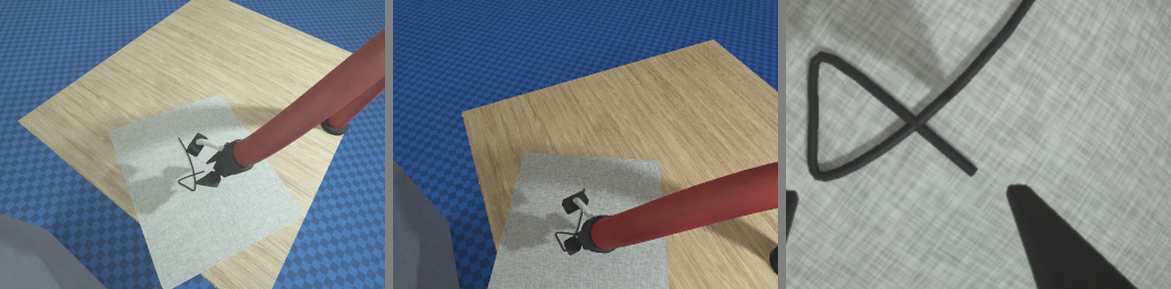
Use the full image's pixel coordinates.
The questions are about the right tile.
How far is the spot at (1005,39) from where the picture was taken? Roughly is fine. 14 centimeters
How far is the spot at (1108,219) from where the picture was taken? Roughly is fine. 16 centimeters
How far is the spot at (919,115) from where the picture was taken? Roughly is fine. 14 centimeters
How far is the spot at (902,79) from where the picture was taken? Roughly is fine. 14 centimeters
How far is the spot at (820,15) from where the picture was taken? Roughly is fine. 14 centimeters
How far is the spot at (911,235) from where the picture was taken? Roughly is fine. 15 centimeters
